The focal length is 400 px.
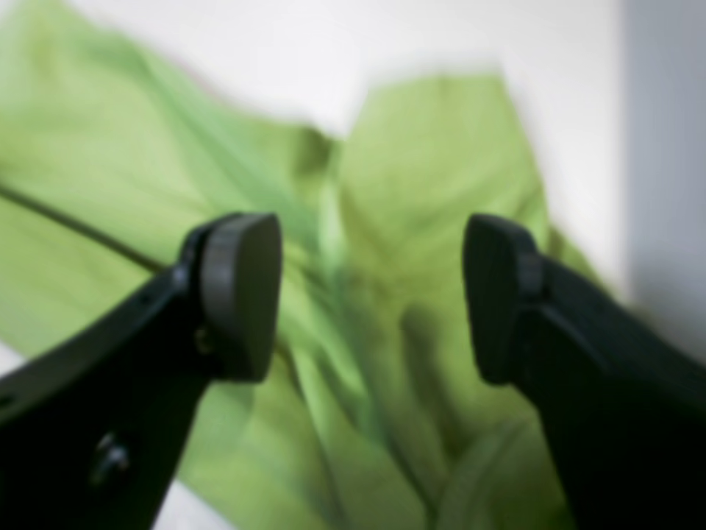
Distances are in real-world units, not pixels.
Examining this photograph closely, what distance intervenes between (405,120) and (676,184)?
0.135 metres

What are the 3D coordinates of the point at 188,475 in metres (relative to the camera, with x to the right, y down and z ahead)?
(-0.074, 0.095, 0.183)

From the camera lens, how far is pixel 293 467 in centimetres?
17.8

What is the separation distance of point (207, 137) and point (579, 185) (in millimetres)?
197

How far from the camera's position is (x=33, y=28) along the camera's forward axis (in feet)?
0.892

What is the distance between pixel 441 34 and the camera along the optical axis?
231 millimetres

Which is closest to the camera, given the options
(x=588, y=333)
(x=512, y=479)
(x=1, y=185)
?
(x=588, y=333)

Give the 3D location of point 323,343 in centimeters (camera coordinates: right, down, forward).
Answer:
(-1.4, 3.6, 18.8)

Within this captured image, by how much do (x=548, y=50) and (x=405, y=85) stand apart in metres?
0.081

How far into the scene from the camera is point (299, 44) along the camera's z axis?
0.243 m

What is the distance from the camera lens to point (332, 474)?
0.174 m

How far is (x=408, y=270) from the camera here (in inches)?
7.58

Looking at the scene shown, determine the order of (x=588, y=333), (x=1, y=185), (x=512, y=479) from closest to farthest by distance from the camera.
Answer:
1. (x=588, y=333)
2. (x=512, y=479)
3. (x=1, y=185)

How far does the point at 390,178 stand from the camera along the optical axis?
20.3 centimetres

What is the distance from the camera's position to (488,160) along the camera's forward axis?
7.86 inches

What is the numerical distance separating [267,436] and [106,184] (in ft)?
0.535

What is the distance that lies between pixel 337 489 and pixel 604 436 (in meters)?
0.140

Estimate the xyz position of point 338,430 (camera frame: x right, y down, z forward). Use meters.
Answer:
(-0.006, 0.073, 0.178)

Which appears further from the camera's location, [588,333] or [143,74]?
[143,74]

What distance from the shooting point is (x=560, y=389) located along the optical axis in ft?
0.228

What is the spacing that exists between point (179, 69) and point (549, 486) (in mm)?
290

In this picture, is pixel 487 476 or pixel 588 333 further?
pixel 487 476
